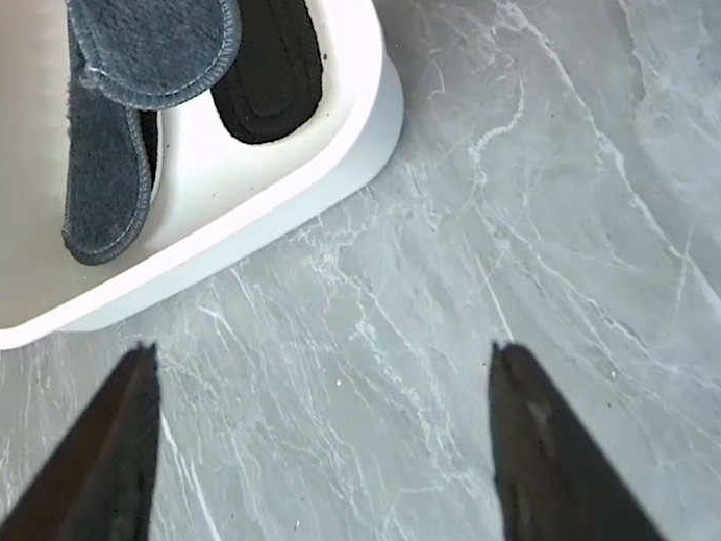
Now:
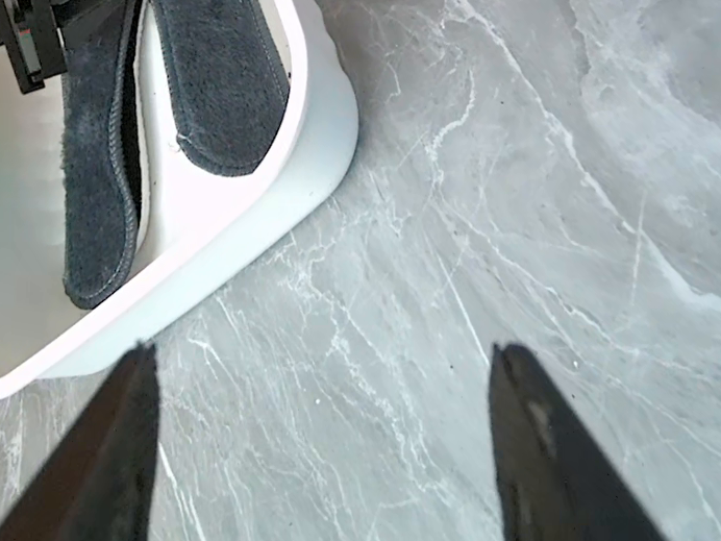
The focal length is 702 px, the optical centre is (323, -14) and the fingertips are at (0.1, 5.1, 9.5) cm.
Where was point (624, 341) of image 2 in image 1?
[664, 358]
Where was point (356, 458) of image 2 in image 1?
[378, 442]
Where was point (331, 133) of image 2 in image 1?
[374, 124]
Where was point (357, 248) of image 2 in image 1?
[390, 238]
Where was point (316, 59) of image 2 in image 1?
[363, 49]
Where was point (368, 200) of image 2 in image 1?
[403, 192]
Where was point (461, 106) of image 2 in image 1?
[508, 113]
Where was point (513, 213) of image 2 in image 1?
[557, 223]
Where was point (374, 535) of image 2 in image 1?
[393, 517]
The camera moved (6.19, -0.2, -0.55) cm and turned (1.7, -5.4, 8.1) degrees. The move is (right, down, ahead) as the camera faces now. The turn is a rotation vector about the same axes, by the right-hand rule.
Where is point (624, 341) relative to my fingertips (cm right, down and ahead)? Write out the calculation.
In image 1: (664, 358)
Lens distortion: small
Without the rotation = (664, 358) rotated by (-1.7, 5.4, -8.1) degrees = (812, 346)
Parallax in x = 812 - 624 = 188 px
Pixels from centre = 812 - 323 = 489 px
Depth = (focal length * move right - pixels from centre * move ahead) / parallax = (702 * 6.19 - 489 * (-0.55)) / 188 = (4345.38 - (-268.95)) / 188 = 4614.33 / 188 = 24.5 cm
Right of the camera: about 10.6 cm
Down from the camera: about 11.6 cm
From the fingertips = (right, down, depth) - fingertips = (10.6, 11.6, 24.5) - (0.1, 5.1, 9.5) = (10.5, 6.5, 15.0) cm
Would the fingertips close on that exact spot? no
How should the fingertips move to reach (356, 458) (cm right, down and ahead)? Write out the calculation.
In image 1: (378, 442)
Lens distortion: small
Without the rotation = (378, 442) rotated by (-1.7, 5.4, -8.1) degrees = (515, 462)
Parallax in x = 515 - 356 = 159 px
Pixels from centre = 515 - 323 = 192 px
Depth = (focal length * move right - pixels from centre * move ahead) / parallax = (702 * 6.19 - 192 * (-0.55)) / 159 = (4345.38 - (-105.6)) / 159 = 4450.98 / 159 = 28.0 cm
Right of the camera: about 1.4 cm
Down from the camera: about 17.6 cm
From the fingertips = (right, down, depth) - fingertips = (1.4, 17.6, 28.0) - (0.1, 5.1, 9.5) = (1.3, 12.5, 18.5) cm
Would the fingertips close on that exact spot? no
